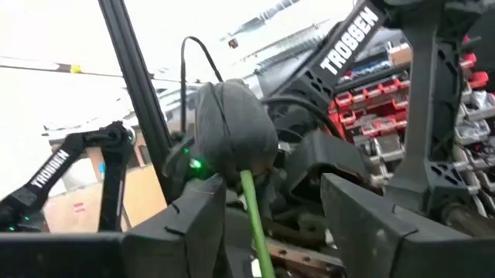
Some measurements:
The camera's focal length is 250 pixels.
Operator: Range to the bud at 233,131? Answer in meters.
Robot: 0.106 meters, roughly.
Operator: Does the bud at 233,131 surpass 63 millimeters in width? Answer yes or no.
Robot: no
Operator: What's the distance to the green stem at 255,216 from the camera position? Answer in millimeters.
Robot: Somewhere near 103 millimeters.
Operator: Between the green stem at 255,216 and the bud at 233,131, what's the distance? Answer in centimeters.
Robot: My estimate is 3.6 centimeters.
